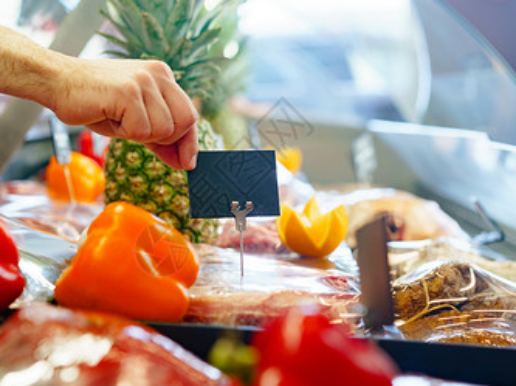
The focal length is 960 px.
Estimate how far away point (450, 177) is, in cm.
114.2
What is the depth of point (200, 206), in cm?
78.1
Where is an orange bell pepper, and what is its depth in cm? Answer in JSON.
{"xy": [130, 267], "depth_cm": 66.8}
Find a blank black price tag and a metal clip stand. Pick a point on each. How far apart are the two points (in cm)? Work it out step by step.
Blank black price tag: pixel (233, 183), depth ~ 77.4 cm
Metal clip stand: pixel (240, 230), depth ~ 77.5 cm
Difference in the image plane ~ 3.8 cm
Depth difference = 77.5 - 77.4 = 0.1 cm
Straight-line distance = sqrt(difference in the image plane**2 + depth difference**2) = sqrt(3.8**2 + 0.1**2) = 3.8 cm
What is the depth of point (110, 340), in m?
0.551
